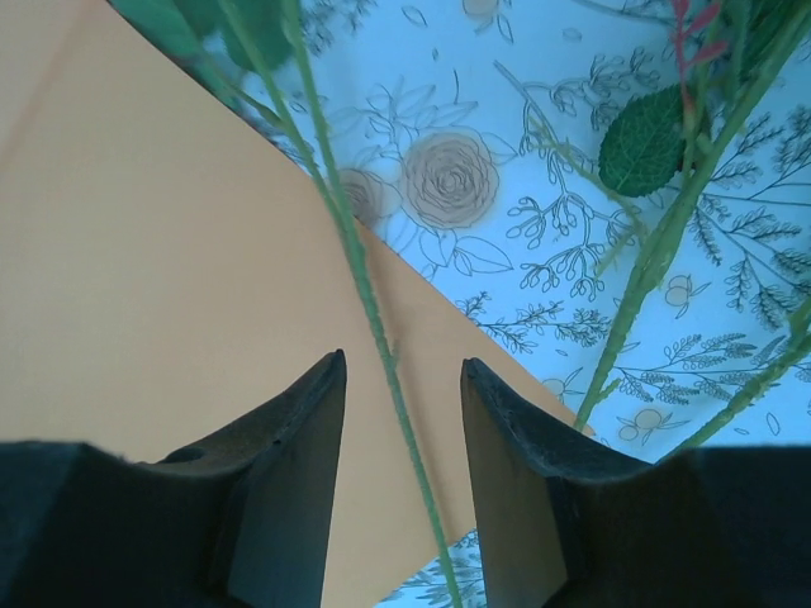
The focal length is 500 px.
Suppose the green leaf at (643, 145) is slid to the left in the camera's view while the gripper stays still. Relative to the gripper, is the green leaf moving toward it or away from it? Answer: toward it
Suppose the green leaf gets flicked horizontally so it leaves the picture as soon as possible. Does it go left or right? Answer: right
